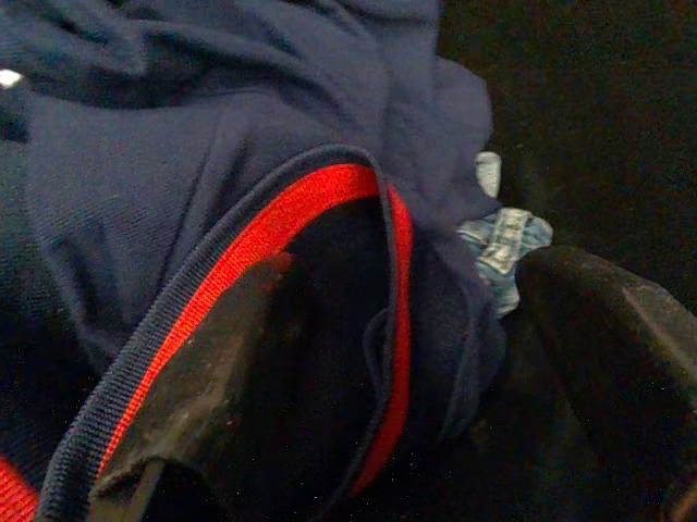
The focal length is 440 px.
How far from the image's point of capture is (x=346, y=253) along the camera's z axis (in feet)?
0.38

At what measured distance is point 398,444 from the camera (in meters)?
0.12

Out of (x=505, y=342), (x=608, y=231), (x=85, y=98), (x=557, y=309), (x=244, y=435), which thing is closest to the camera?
(x=244, y=435)

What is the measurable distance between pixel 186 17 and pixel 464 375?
0.427ft

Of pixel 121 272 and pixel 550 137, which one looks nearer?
pixel 121 272

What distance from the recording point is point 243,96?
0.404 feet

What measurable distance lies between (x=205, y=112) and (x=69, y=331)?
0.06 m

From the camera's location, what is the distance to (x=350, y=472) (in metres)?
0.10

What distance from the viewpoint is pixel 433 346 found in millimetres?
121

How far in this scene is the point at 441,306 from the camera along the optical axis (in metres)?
0.12

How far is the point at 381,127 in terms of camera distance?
5.89 inches

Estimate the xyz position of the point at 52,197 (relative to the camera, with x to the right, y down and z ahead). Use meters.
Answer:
(-0.061, -0.012, 0.091)

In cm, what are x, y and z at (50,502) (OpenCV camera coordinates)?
(-4.6, 3.8, 6.7)

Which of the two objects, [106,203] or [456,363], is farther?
[456,363]

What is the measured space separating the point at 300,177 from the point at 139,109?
0.05m

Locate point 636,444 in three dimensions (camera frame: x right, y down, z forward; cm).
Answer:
(4.1, 2.7, 6.3)

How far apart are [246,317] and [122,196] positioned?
0.04 meters

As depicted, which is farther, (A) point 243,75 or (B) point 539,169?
(B) point 539,169

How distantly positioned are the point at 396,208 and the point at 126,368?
7.1 cm

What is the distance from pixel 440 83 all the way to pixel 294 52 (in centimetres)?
8.4

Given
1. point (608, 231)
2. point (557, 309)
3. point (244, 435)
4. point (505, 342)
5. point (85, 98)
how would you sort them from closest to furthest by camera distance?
1. point (244, 435)
2. point (557, 309)
3. point (85, 98)
4. point (505, 342)
5. point (608, 231)

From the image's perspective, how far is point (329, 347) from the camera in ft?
0.35

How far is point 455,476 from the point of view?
5.13 inches
